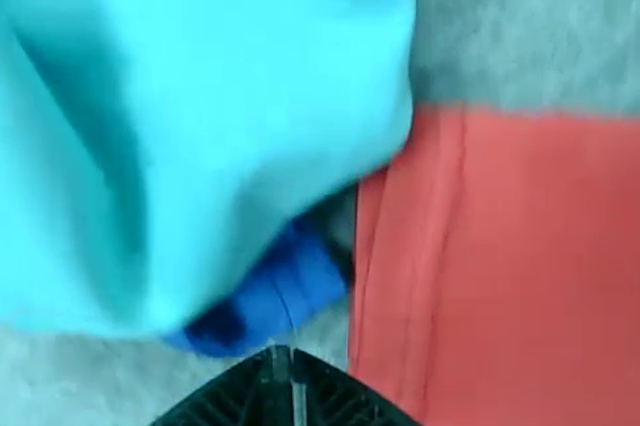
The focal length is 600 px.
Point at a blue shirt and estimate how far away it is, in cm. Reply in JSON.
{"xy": [265, 305], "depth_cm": 14.5}
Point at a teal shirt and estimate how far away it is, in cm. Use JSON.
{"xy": [107, 130], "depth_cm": 10.3}
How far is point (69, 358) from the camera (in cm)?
16.0
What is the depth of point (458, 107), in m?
0.155
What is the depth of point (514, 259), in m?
0.155
